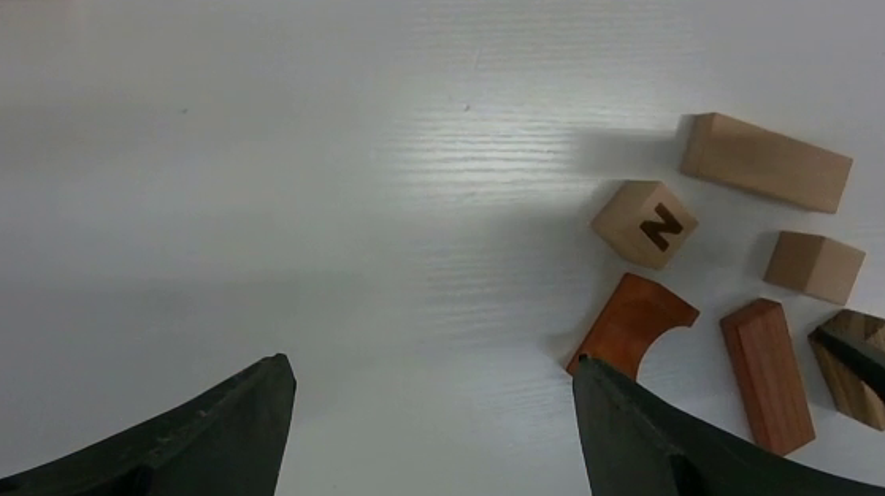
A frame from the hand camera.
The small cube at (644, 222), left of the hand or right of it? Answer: right
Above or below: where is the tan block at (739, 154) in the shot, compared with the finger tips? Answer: above
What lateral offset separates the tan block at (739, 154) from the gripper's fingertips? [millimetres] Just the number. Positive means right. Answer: 147
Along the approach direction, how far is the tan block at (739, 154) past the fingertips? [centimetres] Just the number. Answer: 16.5
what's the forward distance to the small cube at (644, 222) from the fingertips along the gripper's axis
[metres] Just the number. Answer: 0.123
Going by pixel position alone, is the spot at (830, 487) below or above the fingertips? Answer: below
